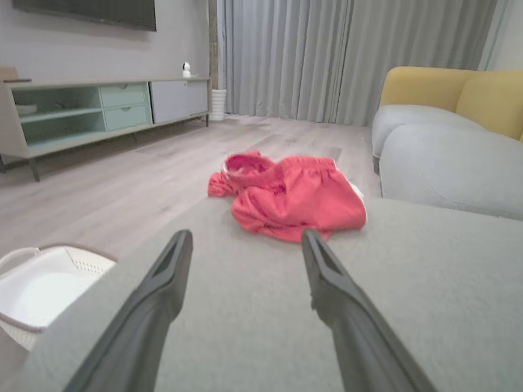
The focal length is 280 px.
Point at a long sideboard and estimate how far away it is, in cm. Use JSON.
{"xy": [90, 112], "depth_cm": 182.5}
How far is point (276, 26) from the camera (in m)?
3.402
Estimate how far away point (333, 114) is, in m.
3.571
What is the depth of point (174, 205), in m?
1.313
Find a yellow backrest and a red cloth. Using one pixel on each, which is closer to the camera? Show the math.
Yellow backrest: at (500, 94), depth: about 159.1 cm
Red cloth: at (297, 194), depth: about 34.9 cm
Depths: 34.9 < 159.1
Closer: red cloth
